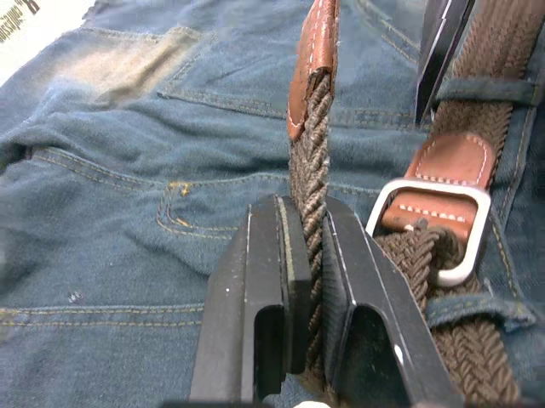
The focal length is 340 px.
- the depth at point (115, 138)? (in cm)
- 26 cm
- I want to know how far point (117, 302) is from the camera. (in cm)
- 18 cm
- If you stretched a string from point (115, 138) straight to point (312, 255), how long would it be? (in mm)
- 236 mm
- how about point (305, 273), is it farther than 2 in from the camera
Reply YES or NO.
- YES
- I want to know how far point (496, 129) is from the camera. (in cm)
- 16 cm
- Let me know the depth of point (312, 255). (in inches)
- 3 in
